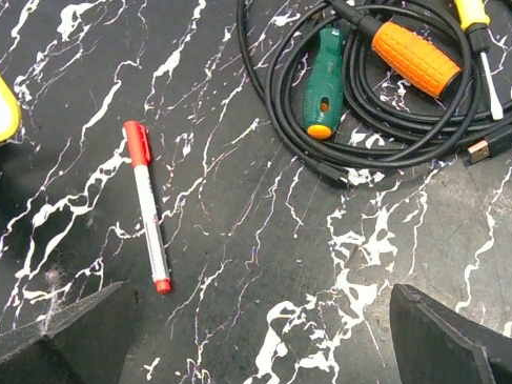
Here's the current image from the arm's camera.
Query: After the wrist spins the camera 180 degrees about its viewing axis, where does the red cap at x=136, y=130 appear, left or right?
Result: right
Query: Which half of the photo would a careless crop have to discard to lose the red cap at x=136, y=130, left or right?
Result: left
